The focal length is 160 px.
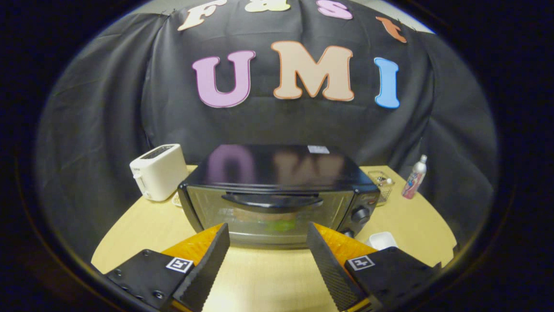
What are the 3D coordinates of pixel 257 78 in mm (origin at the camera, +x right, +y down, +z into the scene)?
(-76, -369, 575)

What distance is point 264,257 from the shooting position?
256 mm

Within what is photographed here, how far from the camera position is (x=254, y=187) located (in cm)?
21.2

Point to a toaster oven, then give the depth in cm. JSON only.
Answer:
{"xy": [275, 196], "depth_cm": 20.8}

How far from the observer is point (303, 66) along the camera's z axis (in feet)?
1.798

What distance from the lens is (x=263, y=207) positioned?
7.65 inches

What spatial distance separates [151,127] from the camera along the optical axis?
2.118 feet

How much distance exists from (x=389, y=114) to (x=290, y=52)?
0.571 m

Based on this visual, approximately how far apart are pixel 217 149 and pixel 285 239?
0.273 meters

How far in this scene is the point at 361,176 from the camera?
246mm

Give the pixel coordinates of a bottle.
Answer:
[415, 177]

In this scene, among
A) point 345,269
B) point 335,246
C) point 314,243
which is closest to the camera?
point 345,269

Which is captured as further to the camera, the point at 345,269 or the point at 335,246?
the point at 335,246

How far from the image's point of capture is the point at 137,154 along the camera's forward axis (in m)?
0.603

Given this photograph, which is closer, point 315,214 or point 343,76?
point 315,214

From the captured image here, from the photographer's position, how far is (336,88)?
58.9cm

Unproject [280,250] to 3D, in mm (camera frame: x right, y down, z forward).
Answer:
(9, 227, 275)

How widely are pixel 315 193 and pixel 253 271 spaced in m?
0.215

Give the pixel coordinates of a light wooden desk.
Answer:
(257, 282)

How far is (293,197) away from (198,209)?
0.156m

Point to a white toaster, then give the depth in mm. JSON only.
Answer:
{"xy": [159, 171], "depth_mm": 377}
